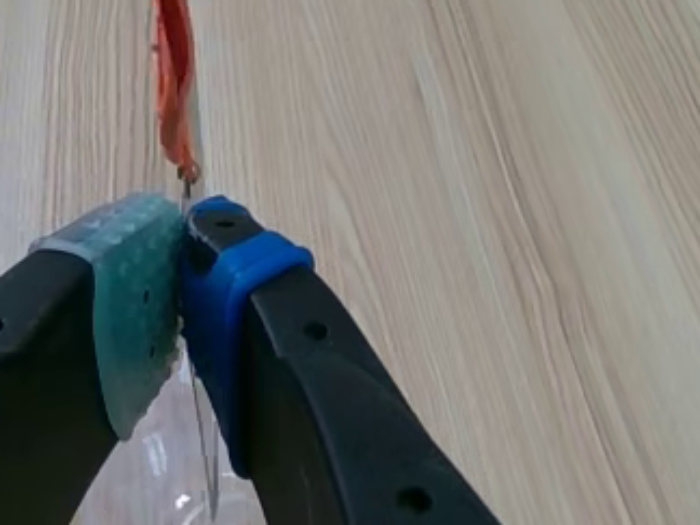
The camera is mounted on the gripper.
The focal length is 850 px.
Input: Measure point (625,195) to point (433,377), straight line. (in millimetres) Roughly is fine. Reply in plain English.
Output: approx 157 millimetres
Input: Measure point (647,450) to point (472,407), straight line. (in millimetres) Roughly is fine. Reply in plain English.
Output: approx 80 millimetres
Input: Measure point (541,163) to point (437,42), straight line. (in millimetres) Roughly is fine. Reply in plain English.
Output: approx 105 millimetres
Input: Quick one: depth of point (541,163)? (in millimetres) Roughly is fine. Reply in plain English.
Output: Its depth is about 486 millimetres.
